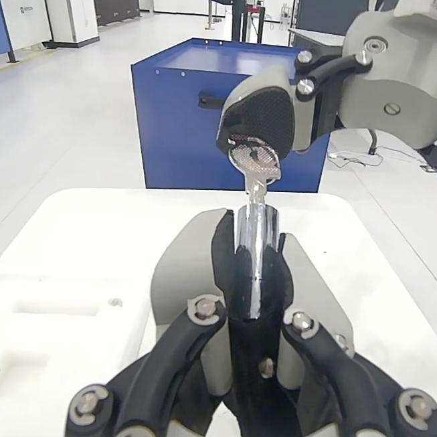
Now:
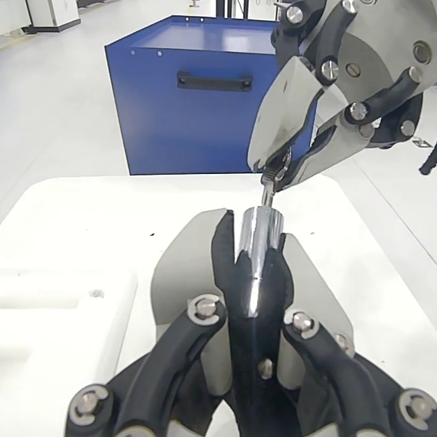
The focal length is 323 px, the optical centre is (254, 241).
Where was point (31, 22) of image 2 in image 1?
[51, 37]
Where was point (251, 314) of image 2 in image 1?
moved
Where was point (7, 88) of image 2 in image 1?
[26, 99]
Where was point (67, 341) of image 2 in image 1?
[86, 348]
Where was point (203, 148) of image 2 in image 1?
[219, 165]
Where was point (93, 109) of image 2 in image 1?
[108, 123]
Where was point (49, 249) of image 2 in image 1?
[68, 256]
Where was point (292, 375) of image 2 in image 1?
on the gripper
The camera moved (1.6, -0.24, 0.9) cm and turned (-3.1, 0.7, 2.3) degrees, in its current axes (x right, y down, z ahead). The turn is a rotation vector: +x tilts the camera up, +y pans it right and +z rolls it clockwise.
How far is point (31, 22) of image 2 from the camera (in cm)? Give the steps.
In image 1: (51, 37)
Lens distortion: too large to triangulate
Depth by eye: about 482.2 cm
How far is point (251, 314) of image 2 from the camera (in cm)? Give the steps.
In image 1: it moved, so can't triangulate
Depth by eye: about 10.6 cm
